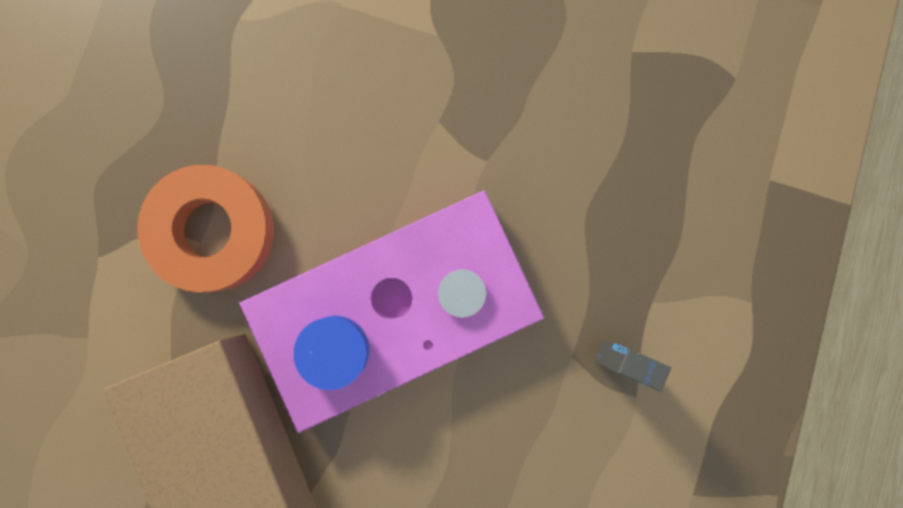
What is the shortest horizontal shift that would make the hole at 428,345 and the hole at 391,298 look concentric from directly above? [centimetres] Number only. 3.1
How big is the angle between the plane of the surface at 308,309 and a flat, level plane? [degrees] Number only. 0
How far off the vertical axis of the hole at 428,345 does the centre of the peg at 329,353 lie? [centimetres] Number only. 4.9
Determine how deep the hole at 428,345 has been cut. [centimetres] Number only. 0.3
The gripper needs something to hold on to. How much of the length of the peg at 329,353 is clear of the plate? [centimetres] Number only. 1.9
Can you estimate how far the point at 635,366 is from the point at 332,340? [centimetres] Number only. 14.9
